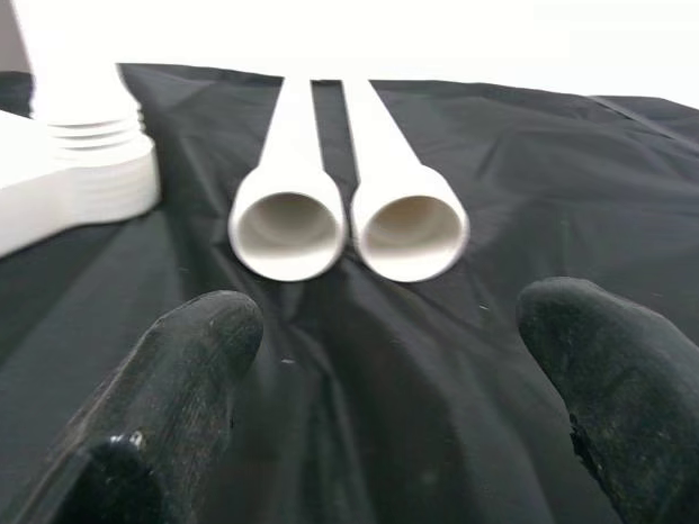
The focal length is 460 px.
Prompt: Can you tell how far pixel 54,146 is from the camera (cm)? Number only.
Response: 19.9

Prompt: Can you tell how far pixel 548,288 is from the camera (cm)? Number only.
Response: 9.3

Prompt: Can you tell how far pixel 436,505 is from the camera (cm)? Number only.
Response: 11.4

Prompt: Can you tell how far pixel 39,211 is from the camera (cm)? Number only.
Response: 19.7

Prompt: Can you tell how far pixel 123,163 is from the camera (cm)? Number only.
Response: 20.7

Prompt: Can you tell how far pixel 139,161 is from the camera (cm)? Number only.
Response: 21.3

